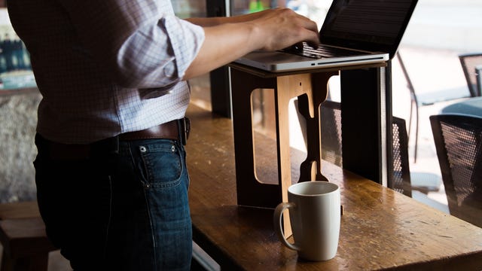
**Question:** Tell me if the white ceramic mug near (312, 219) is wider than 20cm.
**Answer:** No.

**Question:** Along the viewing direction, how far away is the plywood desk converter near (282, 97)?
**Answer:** Roughly 158cm.

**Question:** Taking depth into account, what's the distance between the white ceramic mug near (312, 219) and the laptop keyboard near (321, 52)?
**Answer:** Roughly 33cm.

